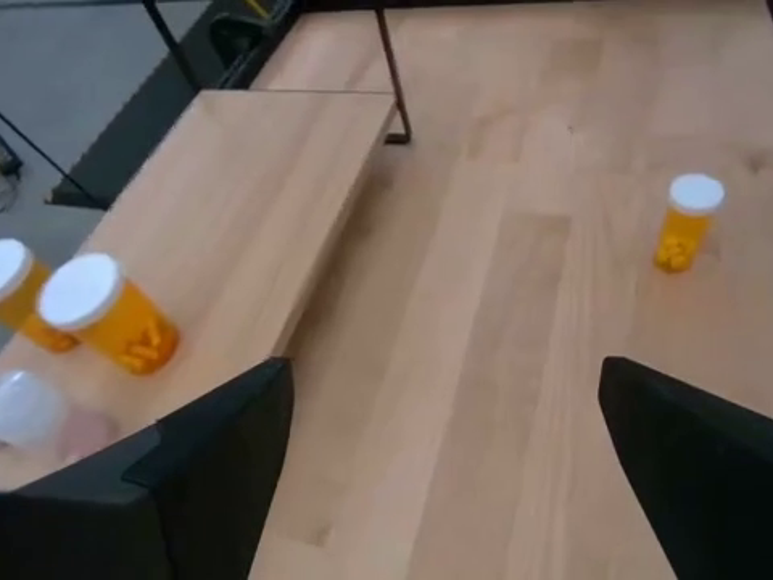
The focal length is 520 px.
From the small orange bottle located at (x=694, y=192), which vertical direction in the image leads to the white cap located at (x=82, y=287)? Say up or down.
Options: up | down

down

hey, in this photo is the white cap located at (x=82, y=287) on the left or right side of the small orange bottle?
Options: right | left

left

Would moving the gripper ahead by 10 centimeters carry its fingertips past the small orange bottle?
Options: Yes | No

No

